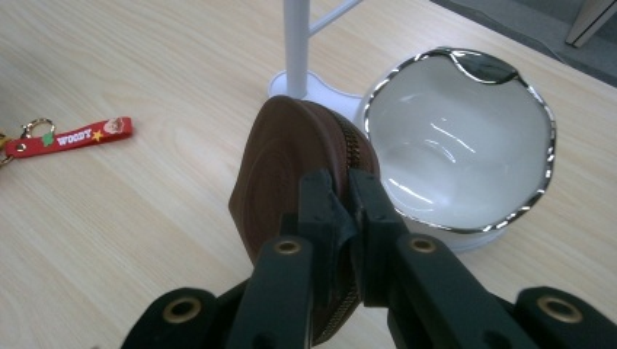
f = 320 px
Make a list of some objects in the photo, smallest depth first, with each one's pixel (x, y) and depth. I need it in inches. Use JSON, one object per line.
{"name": "white cup", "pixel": [464, 146], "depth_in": 10.1}
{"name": "red strap keychain", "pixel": [99, 133], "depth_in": 11.4}
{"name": "white stand", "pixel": [297, 82], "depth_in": 11.6}

